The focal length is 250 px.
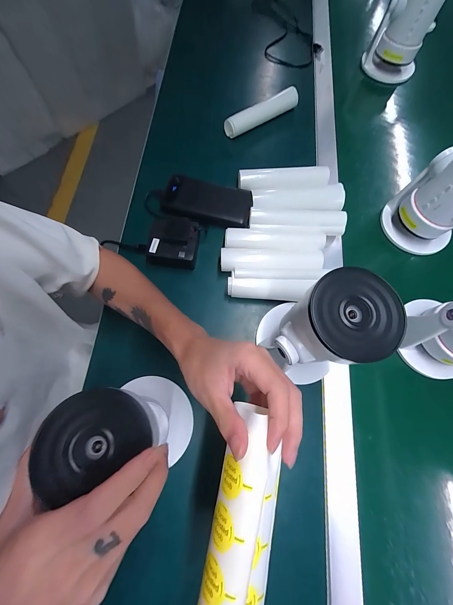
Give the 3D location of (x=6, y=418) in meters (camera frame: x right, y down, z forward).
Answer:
(-0.210, 0.111, 0.240)

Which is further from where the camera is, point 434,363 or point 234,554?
point 434,363

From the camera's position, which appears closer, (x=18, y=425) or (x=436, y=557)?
(x=18, y=425)

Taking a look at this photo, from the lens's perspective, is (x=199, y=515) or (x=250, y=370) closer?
(x=250, y=370)

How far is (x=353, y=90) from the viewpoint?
579mm

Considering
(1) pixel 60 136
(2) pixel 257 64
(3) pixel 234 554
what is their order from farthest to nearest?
(1) pixel 60 136 → (2) pixel 257 64 → (3) pixel 234 554

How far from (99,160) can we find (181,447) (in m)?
1.941

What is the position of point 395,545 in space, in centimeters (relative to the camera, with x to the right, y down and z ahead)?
(21.4, 30.8, 32.0)

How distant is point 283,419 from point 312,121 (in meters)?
0.546

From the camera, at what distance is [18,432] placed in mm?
260

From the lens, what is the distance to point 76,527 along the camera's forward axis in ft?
0.473

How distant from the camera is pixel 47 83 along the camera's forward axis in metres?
1.251

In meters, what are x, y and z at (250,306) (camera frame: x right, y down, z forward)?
(0.040, 0.007, 0.409)

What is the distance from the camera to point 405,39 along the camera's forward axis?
43.7 centimetres

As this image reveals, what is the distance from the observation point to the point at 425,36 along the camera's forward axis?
44.1cm

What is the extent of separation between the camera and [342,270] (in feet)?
0.748

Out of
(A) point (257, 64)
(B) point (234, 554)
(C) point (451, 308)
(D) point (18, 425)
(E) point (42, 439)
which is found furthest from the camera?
(A) point (257, 64)

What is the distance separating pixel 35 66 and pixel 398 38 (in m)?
1.530

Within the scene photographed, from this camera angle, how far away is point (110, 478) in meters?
0.155

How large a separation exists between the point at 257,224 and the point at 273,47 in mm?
421

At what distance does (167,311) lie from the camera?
29.1 cm

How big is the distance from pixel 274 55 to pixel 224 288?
54.7 centimetres

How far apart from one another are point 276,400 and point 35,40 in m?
1.691
